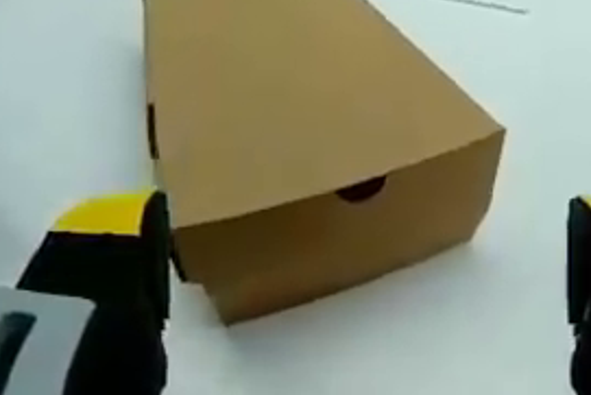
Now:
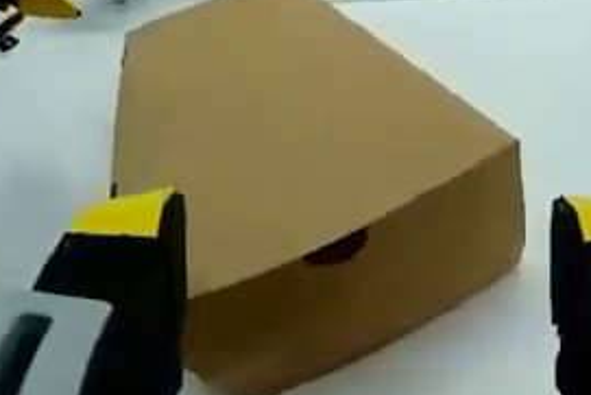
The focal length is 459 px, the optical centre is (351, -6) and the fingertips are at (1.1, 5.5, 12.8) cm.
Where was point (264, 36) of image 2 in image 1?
out of view
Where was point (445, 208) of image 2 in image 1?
[435, 174]
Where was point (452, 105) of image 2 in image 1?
[450, 90]
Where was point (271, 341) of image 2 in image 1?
[261, 268]
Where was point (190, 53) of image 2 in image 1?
out of view
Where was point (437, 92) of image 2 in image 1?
[437, 77]
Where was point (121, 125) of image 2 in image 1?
[145, 51]
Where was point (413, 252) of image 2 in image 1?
[402, 205]
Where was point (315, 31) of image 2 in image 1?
[327, 1]
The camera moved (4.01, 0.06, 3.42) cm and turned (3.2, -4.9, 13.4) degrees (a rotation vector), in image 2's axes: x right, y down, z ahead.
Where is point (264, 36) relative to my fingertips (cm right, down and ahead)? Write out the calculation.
In image 1: out of view, so can't triangulate
Estimated depth ≈ 29.2 cm
Right of the camera = (x − centre x) × depth / focal length = (264 − 351) × 29.2 / 459 = -5.5 cm
Down from the camera = (y − centre y) × depth / focal length = (36 − (-6)) × 29.2 / 459 = 2.7 cm
From the fingertips = (right, down, depth) − fingertips = (-5.5, 2.7, 29.2) − (1.1, 5.5, 12.8) = (-6.6, -2.8, 16.4) cm
Would closing now pinch that exact spot? no
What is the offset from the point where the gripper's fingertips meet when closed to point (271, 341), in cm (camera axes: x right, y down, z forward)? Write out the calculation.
In image 1: (261, 268)
Lens distortion: too large to triangulate
Estimated depth ≈ 13.3 cm
Right of the camera ≈ -3.0 cm
Down from the camera ≈ 12.9 cm
From the fingertips = (right, down, depth) − fingertips = (-3.0, 12.9, 13.3) − (1.1, 5.5, 12.8) = (-4.1, 7.4, 0.5) cm
Would closing now pinch that exact spot? no
